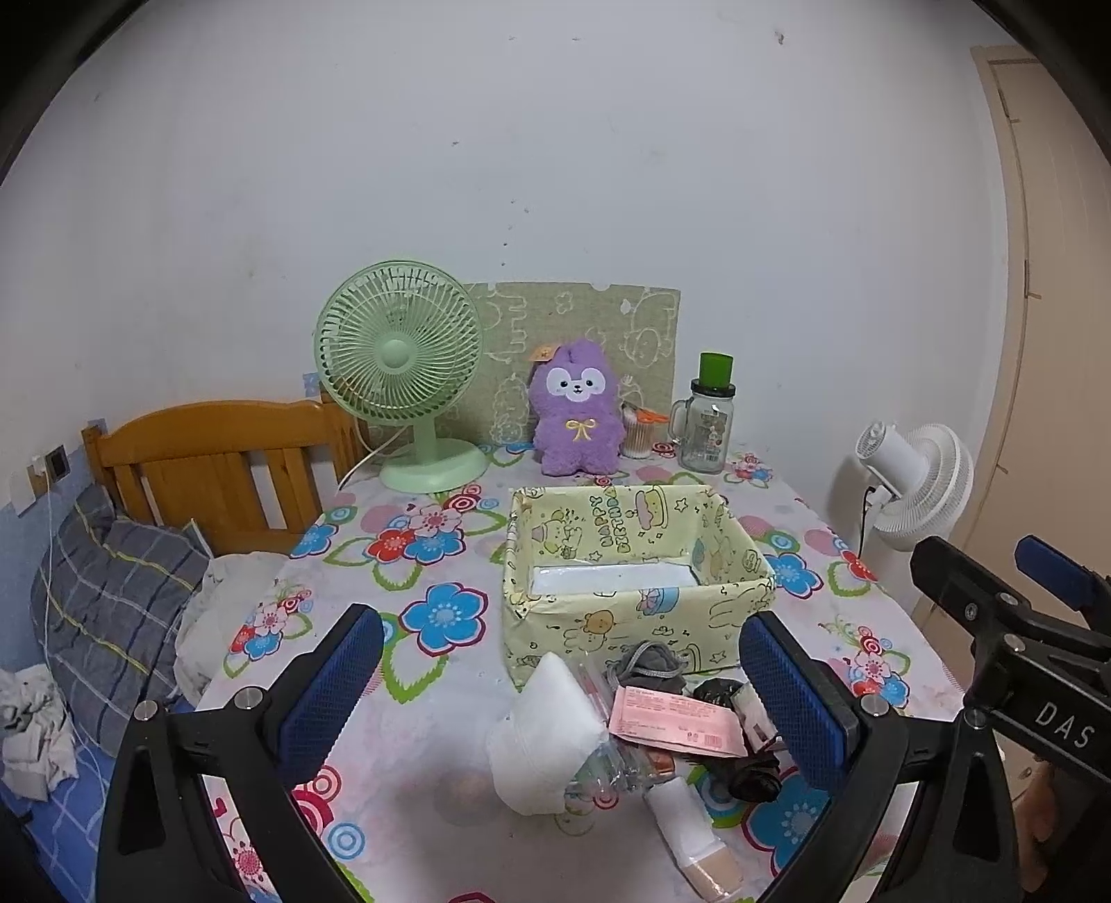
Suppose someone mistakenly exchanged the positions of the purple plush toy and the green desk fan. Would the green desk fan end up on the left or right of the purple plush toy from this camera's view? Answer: right
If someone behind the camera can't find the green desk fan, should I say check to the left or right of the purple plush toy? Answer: left
